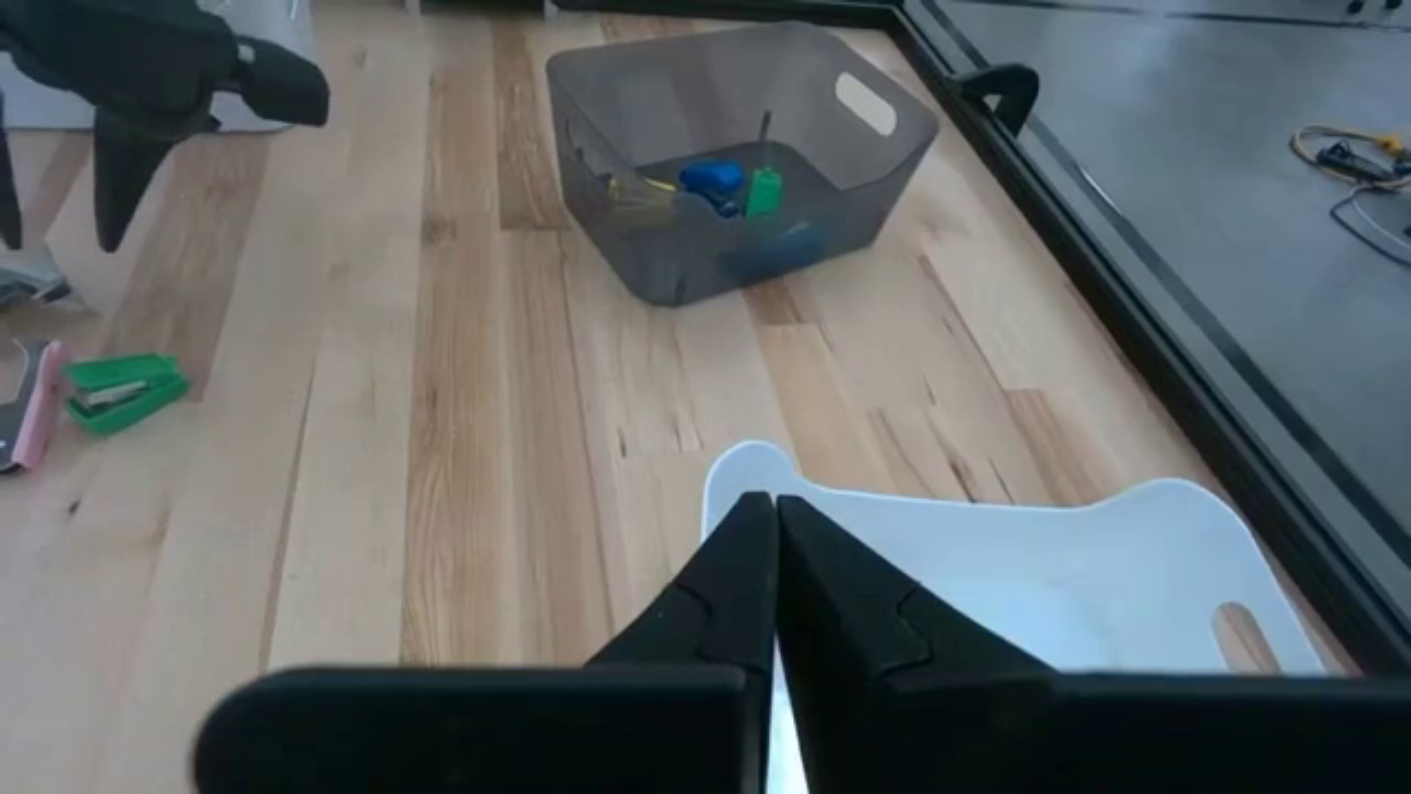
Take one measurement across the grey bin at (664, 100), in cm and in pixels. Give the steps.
True span ≈ 21.5 cm
Opposite edges: (563, 185), (933, 137)
Apparent span = √((933 − 563)² + (185 − 137)²) = 373 px
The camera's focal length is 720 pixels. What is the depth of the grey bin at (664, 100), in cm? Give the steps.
Depth = focal length × true span / apparent span = 720 × 21.5 / 373 = 41.5 cm
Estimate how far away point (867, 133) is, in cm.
45.4
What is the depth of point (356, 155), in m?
0.44
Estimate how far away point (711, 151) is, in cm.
49.4
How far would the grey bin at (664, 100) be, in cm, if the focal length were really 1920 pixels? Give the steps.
Depth = focal length × true span / apparent span = 1920 × 21.5 / 373 = 110.7 cm
